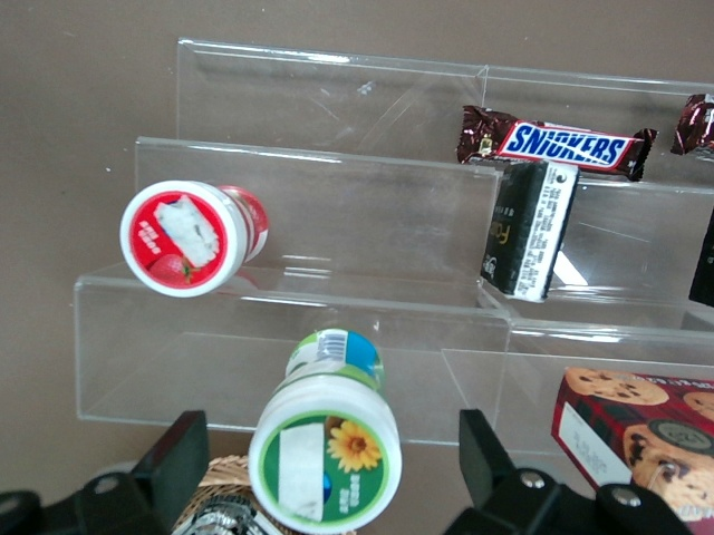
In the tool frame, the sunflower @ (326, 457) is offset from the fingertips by 3 mm to the left, 12 mm down and 7 mm back.
